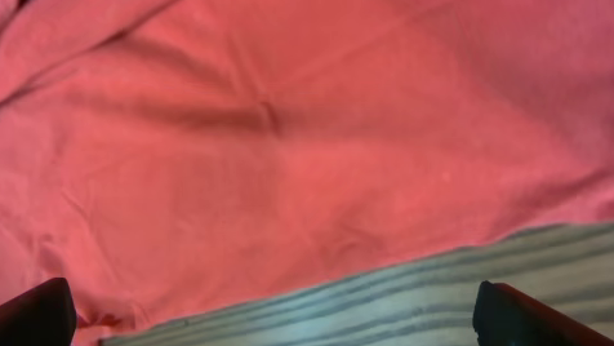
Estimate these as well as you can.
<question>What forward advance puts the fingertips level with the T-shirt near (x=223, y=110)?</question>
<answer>about 0.14 m</answer>
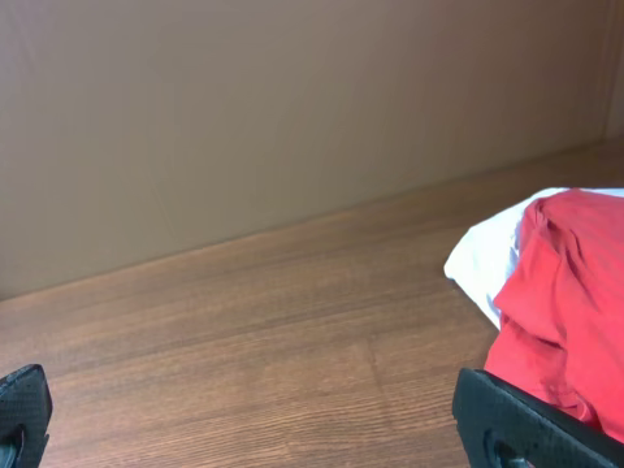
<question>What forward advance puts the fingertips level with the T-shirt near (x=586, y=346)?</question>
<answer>about 0.15 m</answer>
